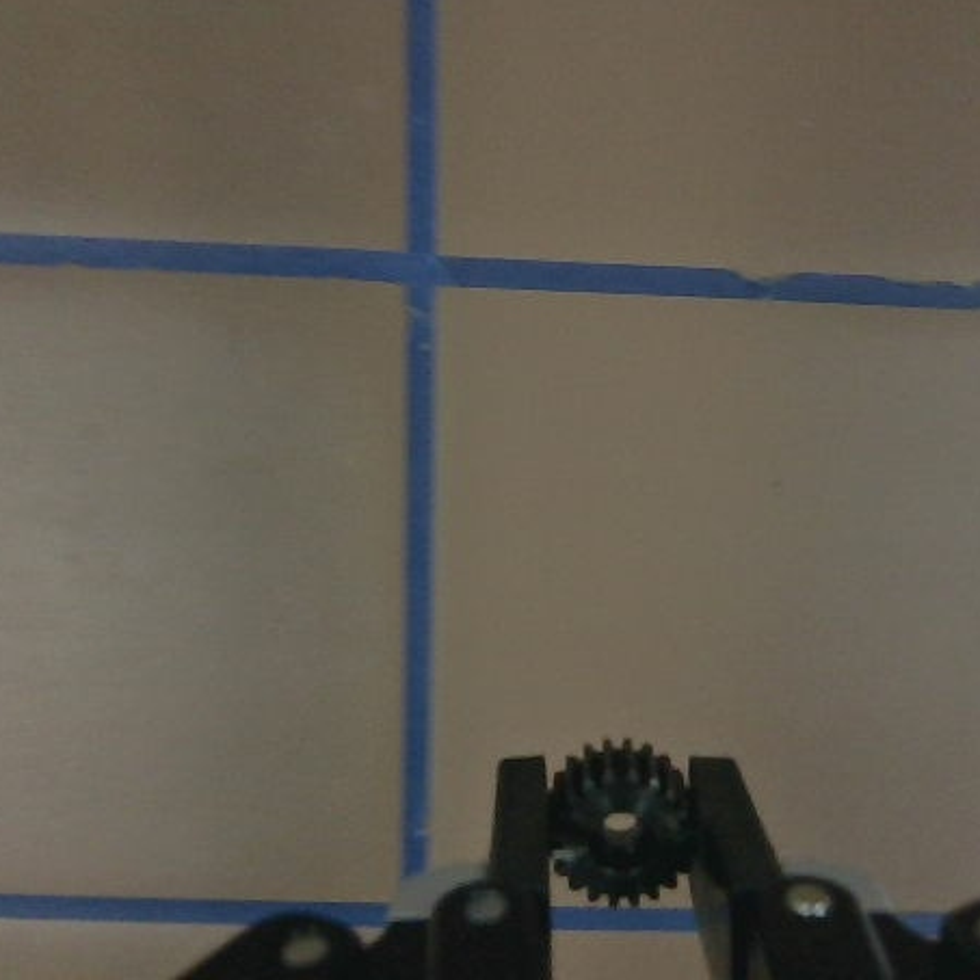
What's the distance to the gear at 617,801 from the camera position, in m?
~0.141 m
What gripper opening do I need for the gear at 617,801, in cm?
~1.9 cm
